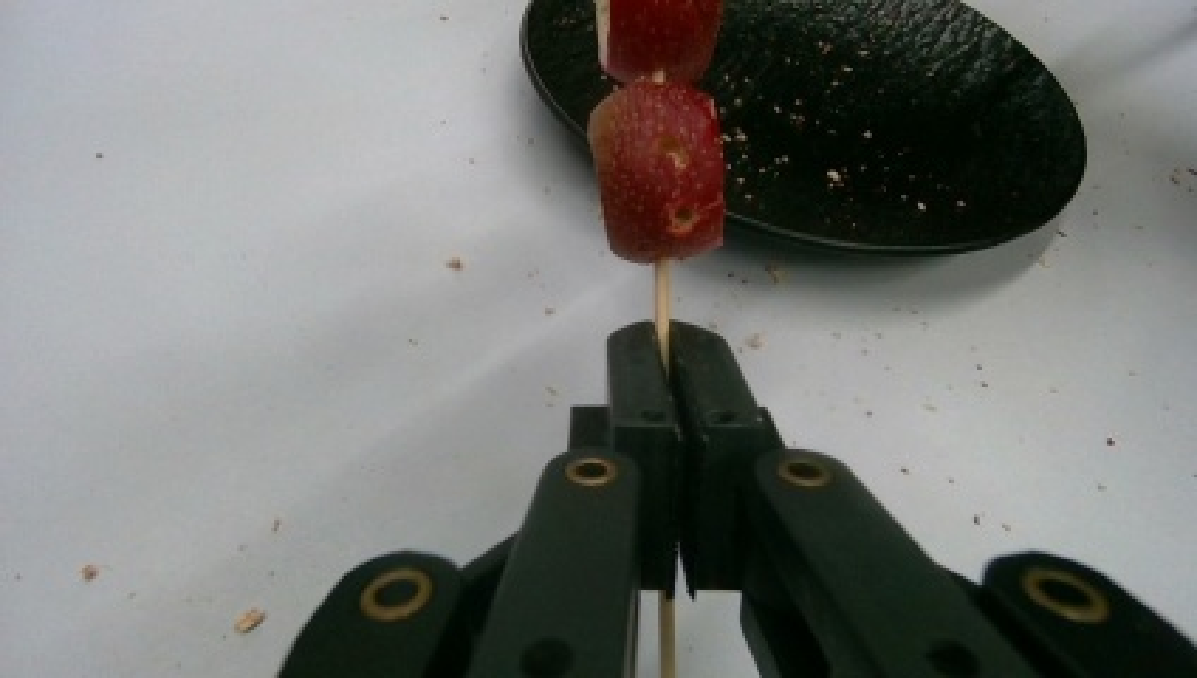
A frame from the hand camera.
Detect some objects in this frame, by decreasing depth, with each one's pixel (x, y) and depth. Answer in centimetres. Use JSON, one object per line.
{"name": "black plate", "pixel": [848, 125], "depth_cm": 22.9}
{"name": "red apple piece", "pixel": [656, 145], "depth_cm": 10.6}

